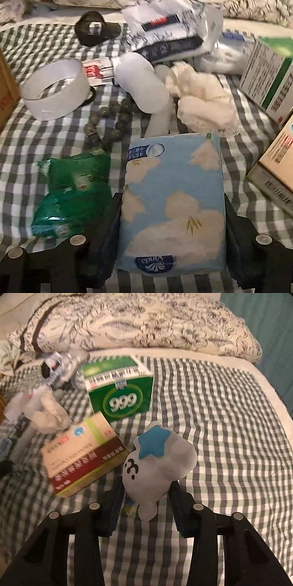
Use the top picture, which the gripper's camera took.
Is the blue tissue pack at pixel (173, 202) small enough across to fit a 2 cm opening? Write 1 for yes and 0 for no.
0
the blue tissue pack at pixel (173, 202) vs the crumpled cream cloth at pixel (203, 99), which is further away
crumpled cream cloth
